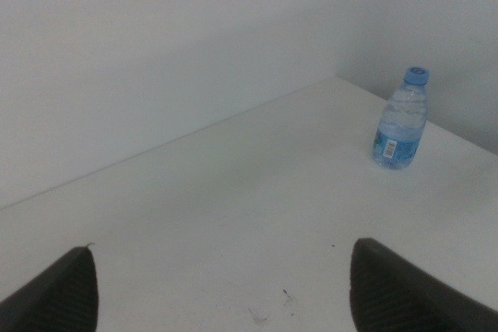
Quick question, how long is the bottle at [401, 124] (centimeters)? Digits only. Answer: 16.4
